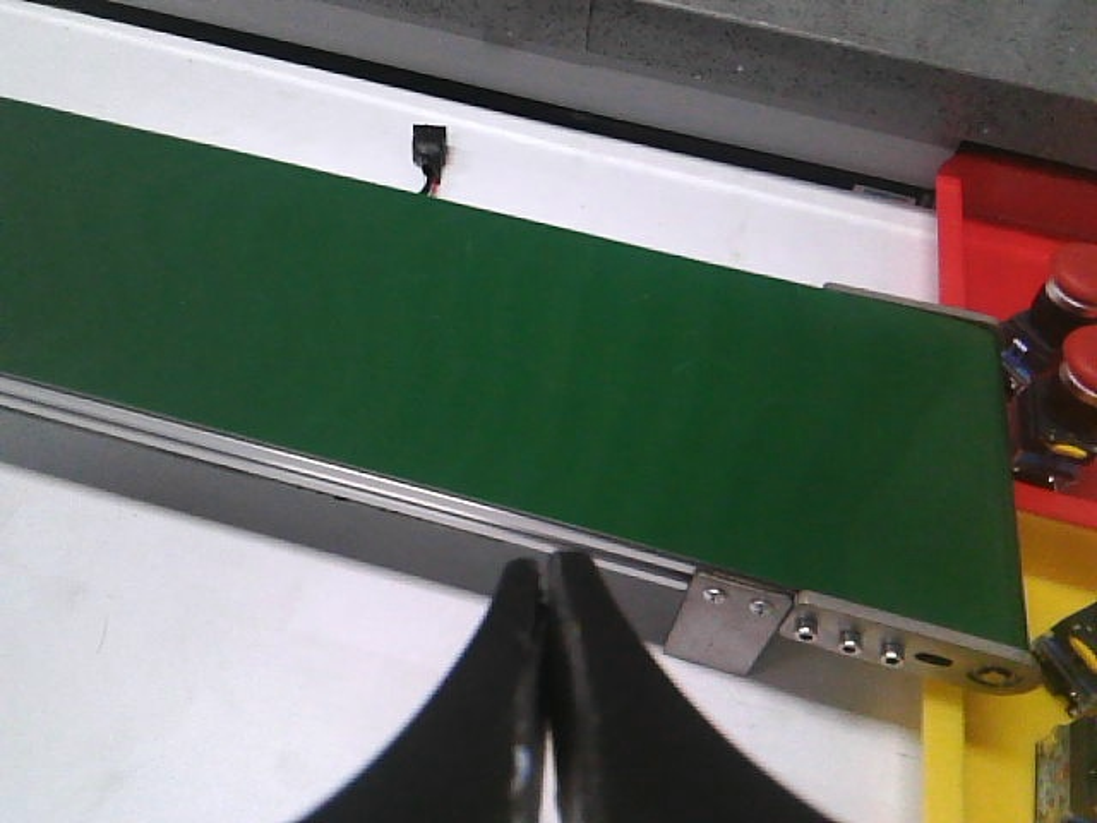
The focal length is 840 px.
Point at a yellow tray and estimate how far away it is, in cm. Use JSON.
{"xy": [981, 738], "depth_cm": 32.1}
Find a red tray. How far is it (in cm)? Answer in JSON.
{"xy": [1007, 210], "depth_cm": 50.2}
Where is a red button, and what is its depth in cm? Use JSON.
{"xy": [1075, 261], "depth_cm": 38.0}
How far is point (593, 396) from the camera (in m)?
0.325
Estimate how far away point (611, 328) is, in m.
0.347
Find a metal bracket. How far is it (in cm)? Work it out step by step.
Location: (729, 618)
Endpoints: (681, 607), (770, 637)
Apparent size = sqrt((770 - 681)^2 + (637 - 607)^2) = 94 px
Physical size ≈ 3.3 cm
Distance from the camera = focal length * physical size / apparent size = 840 * 3.3 / 94 = 29.5 cm
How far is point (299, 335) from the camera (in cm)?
33.4
